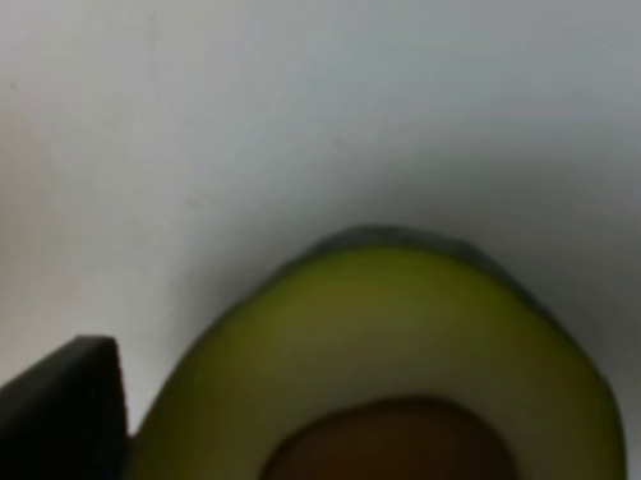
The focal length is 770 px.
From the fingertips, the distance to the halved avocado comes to 0.033m.
